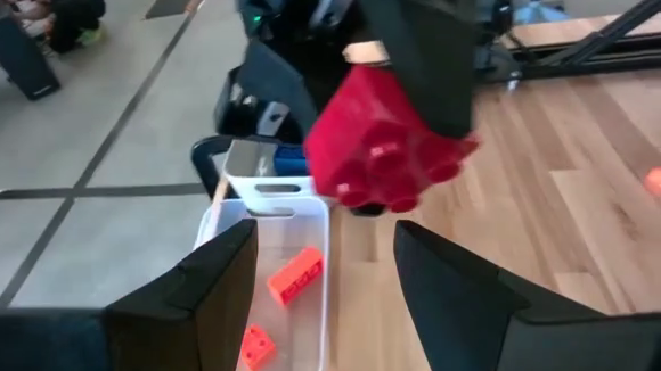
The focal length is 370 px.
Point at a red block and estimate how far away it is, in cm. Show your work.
Location: (378, 157)
Edge pixels: (346, 205), (412, 110)
Apparent span = √((412 − 346)² + (205 − 110)²) = 116 px
True span ≈ 3.0 cm
Depth = focal length × true span / apparent span = 370 × 3.0 / 116 = 9.6 cm
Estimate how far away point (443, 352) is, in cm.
7.9
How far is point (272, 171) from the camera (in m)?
0.55
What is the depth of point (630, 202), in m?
0.42
